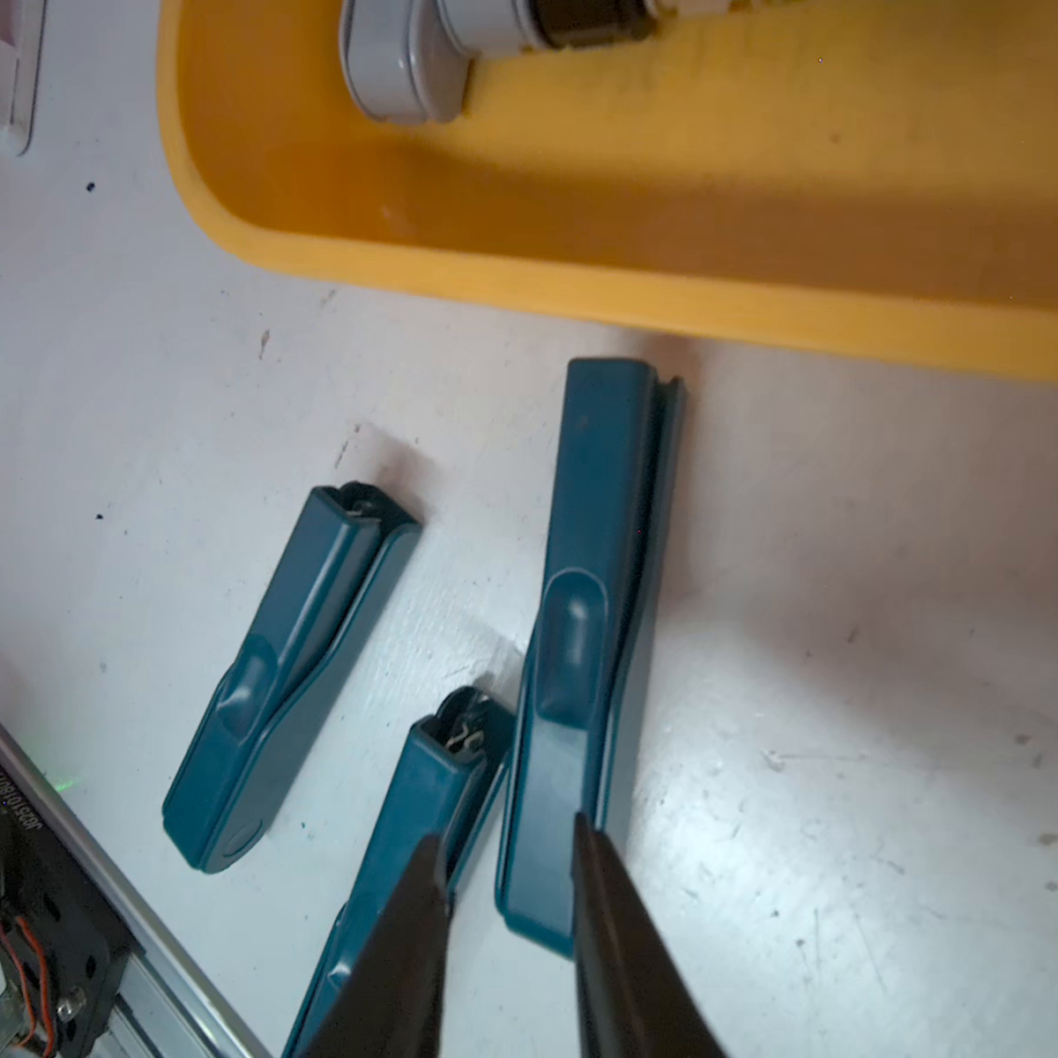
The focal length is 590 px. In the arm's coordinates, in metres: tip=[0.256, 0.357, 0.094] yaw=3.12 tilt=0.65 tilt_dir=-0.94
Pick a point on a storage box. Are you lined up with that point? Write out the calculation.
Storage box: at (614, 279)
Where the gripper would land if it went straight down: (634, 746)
Offset right in the picture ≈ 0.013 m, after correcting for the viewing angle (in raw pixels, the point is left of the landing spot)
Offset up in the picture ≈ 0.089 m
Picture right, in the arm's axes = (cos(yaw), sin(yaw)) = (cos(3.12), sin(3.12)) = (-1.000, 0.022)
Picture up, in the arm's axes = (-sin(yaw), cos(yaw)) = (-0.022, -1.000)
Move = offset right * picture right + offset up * picture up = 0.013 * (-1.000, 0.022) + 0.089 * (-0.022, -1.000) = (-0.015, -0.089) m
Goal = tip + move = (0.256, 0.357) + (-0.015, -0.089) = (0.241, 0.268) m
Length of the move = sqrt((-0.015)^2 + (-0.089)^2) = 0.090 m
Lined up (within 0.02 m)? 0.090 >= 0.02, so no
